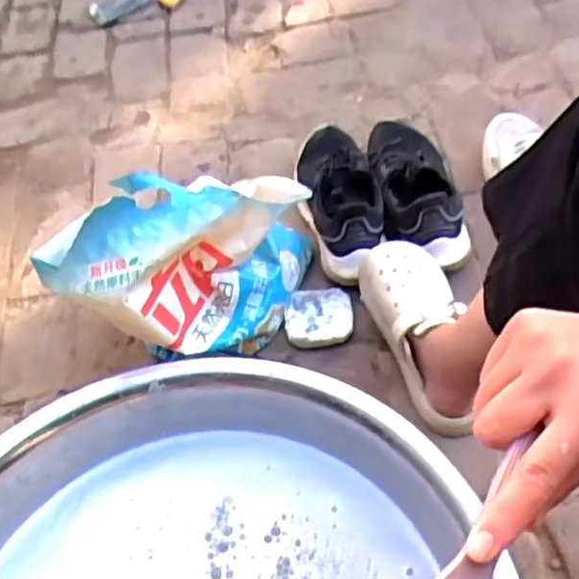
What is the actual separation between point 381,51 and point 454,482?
967 millimetres

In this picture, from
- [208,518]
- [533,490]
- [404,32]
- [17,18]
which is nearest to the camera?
[533,490]

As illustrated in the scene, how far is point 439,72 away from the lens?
1.27 m

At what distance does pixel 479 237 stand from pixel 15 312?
69.8 cm

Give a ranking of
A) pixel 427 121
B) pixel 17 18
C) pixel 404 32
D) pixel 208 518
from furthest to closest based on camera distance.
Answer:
1. pixel 17 18
2. pixel 404 32
3. pixel 427 121
4. pixel 208 518

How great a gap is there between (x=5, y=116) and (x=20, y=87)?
0.07 m

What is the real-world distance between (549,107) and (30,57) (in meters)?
1.04

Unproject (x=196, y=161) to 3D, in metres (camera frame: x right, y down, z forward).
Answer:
(-0.161, -0.221, 1.223)

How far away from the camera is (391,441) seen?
67.8 centimetres

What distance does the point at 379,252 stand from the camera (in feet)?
2.85

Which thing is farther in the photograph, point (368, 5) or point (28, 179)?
point (368, 5)

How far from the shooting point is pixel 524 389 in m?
0.32

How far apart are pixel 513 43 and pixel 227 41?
1.918 ft

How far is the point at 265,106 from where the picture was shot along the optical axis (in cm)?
131.2

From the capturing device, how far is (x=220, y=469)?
780 mm

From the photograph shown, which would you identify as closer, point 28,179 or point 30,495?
point 30,495

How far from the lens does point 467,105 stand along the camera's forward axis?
119.4 cm

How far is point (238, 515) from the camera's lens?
2.451 feet

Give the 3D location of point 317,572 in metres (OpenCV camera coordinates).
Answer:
(0.028, 0.290, 0.701)

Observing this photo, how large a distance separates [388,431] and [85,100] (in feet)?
3.27

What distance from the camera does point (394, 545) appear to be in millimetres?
704

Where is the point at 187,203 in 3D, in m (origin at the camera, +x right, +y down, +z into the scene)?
(-0.115, -0.098, 0.800)

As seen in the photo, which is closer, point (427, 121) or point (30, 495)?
point (30, 495)
